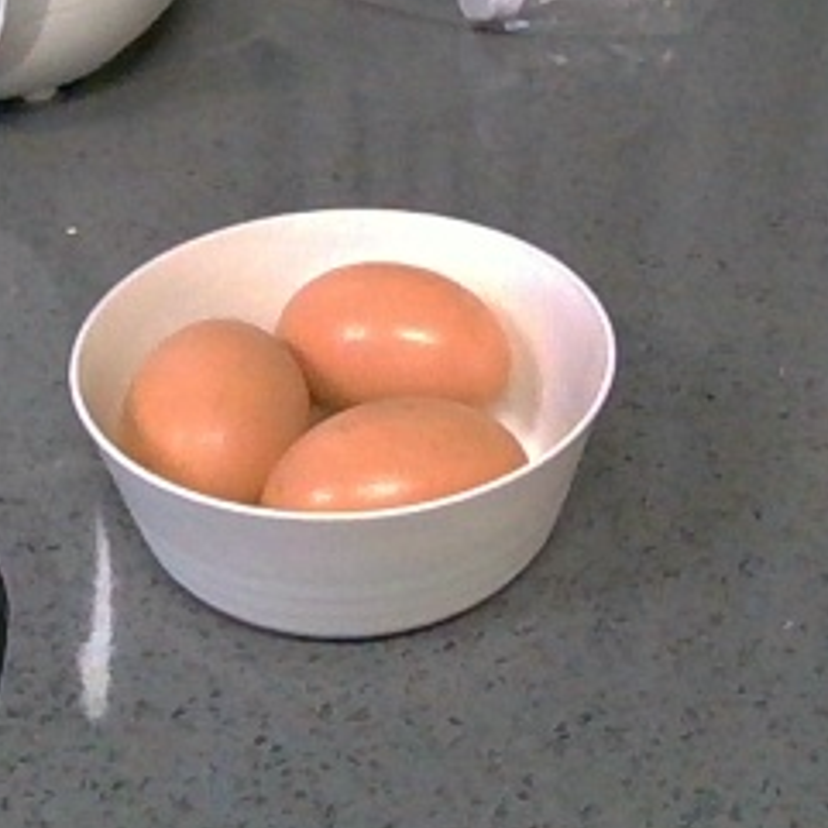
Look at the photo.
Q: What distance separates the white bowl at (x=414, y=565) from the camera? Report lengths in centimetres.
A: 27.0
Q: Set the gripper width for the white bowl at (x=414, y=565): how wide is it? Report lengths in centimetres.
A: 11.1
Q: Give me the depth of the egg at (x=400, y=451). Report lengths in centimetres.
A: 27.8
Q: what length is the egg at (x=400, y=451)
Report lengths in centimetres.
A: 5.0
